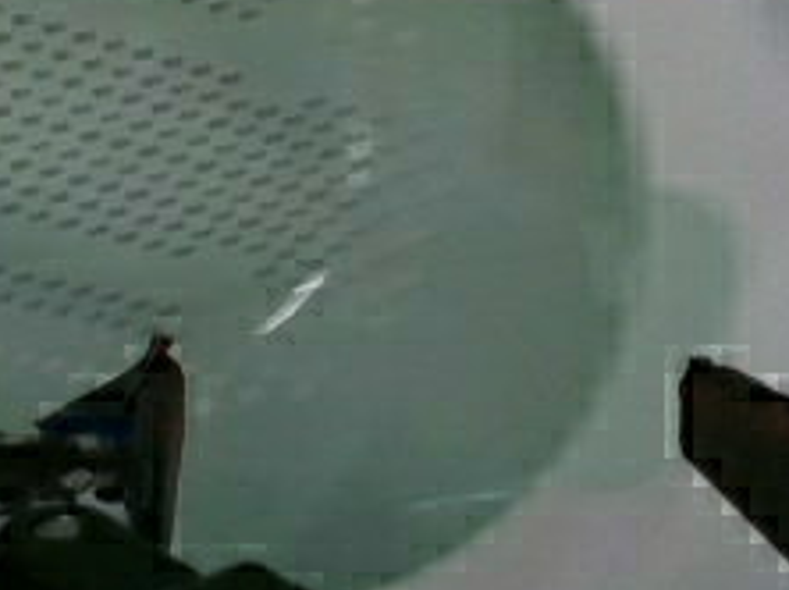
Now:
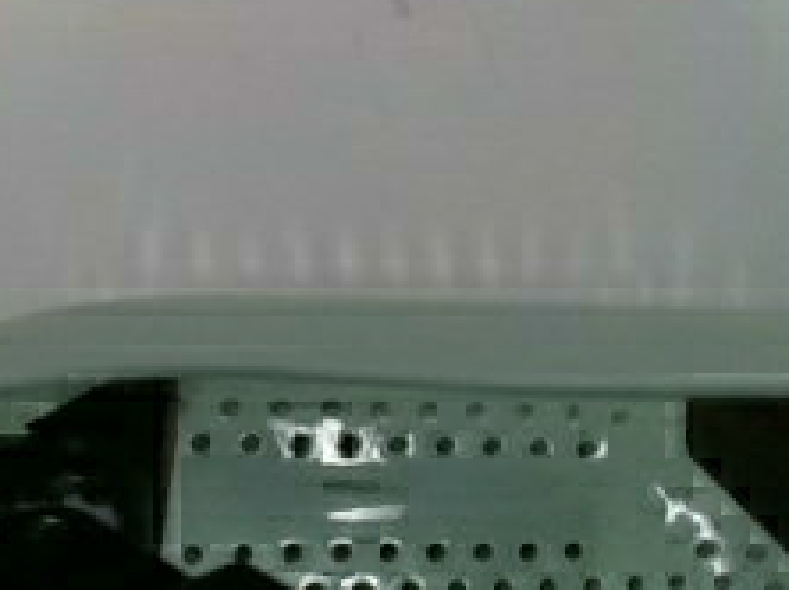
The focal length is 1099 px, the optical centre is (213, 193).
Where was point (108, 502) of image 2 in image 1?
on the gripper
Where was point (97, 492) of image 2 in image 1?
on the gripper
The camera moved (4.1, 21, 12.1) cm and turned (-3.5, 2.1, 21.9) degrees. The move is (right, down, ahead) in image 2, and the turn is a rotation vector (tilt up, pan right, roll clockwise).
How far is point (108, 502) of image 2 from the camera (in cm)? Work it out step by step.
Match in image 1: it moves with the camera, so can't triangulate
Estimated depth ~ 11.7 cm
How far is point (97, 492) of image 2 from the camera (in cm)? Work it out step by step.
Match in image 1: it moves with the camera, so can't triangulate
Estimated depth ~ 11.9 cm
